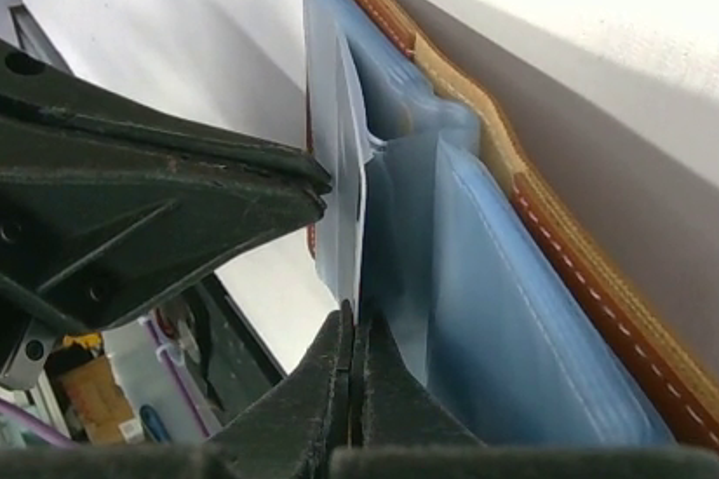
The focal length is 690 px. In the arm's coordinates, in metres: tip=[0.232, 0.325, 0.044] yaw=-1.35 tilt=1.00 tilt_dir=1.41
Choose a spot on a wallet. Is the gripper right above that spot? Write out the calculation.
Wallet: at (474, 192)
Where the gripper would land: (460, 280)
Error right in the image ~ 0.030 m
Error up in the image ~ 0.044 m
Image right, in the arm's axes = (cos(yaw), sin(yaw)) = (cos(-1.35), sin(-1.35)) = (0.219, -0.976)
Image up, in the arm's axes = (-sin(yaw), cos(yaw)) = (0.976, 0.219)
Move = error right * image right + error up * image up = 0.030 * (0.219, -0.976) + 0.044 * (0.976, 0.219) = (0.050, -0.020) m
Goal = tip + move = (0.232, 0.325) + (0.050, -0.020) = (0.282, 0.305) m
Length of the move = sqrt(0.050**2 + (-0.020)**2) = 0.054 m
Lined up (within 0.02 m)? 0.054 >= 0.02, so no
